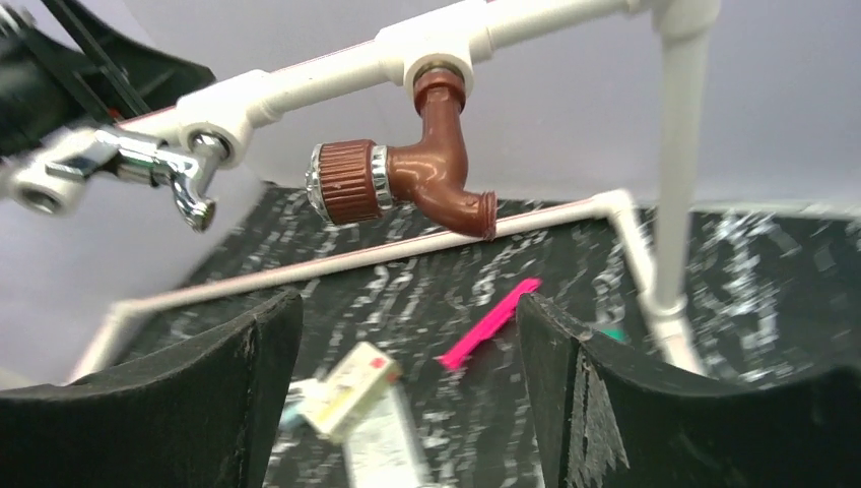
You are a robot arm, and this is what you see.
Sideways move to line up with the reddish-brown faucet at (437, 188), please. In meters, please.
right 0.011 meters
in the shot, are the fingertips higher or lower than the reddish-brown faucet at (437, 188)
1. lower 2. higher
1
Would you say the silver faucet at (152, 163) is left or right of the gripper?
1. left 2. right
1
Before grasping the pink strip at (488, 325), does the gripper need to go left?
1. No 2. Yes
1
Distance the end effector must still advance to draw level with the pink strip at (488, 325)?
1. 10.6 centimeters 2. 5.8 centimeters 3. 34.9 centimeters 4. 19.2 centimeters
4
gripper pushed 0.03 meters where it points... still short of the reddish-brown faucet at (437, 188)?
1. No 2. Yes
2
